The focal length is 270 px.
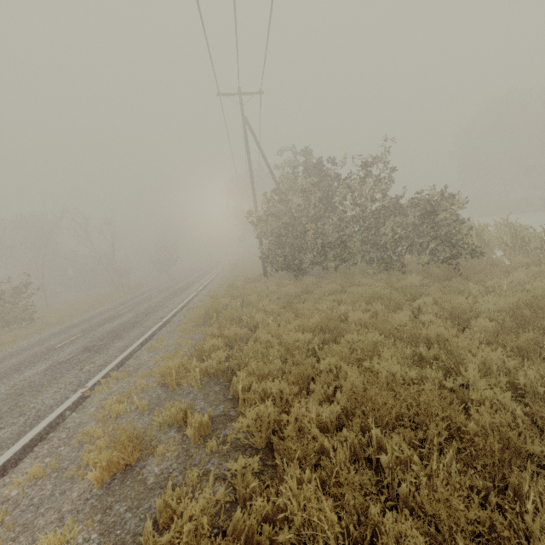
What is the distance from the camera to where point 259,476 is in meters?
3.38

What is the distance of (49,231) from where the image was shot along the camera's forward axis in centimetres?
2531

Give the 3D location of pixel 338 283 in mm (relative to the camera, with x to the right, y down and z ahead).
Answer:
(2590, 451, 10695)

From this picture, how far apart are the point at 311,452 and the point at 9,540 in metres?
3.48

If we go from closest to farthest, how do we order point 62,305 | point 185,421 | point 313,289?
point 185,421 < point 313,289 < point 62,305

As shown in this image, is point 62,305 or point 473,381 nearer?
point 473,381

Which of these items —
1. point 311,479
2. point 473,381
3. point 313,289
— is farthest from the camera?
point 313,289

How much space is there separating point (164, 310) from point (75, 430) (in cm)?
919

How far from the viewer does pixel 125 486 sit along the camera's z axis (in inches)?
135

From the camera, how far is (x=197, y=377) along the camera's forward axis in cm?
552

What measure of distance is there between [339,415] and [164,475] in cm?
246

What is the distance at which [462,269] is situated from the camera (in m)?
10.1

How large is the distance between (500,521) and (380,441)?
1349mm

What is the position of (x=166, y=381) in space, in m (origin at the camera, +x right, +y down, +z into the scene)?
(-2.26, 2.34, 5.82)

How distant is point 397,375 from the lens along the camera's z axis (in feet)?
13.2

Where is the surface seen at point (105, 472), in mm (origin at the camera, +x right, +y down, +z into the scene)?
(-2202, 2628, 3586)

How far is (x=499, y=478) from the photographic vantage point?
2568 mm

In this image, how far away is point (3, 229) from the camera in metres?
32.7

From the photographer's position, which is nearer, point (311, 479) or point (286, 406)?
point (311, 479)

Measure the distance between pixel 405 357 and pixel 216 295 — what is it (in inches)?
475

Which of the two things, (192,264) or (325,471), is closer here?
(325,471)

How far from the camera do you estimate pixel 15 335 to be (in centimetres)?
1530
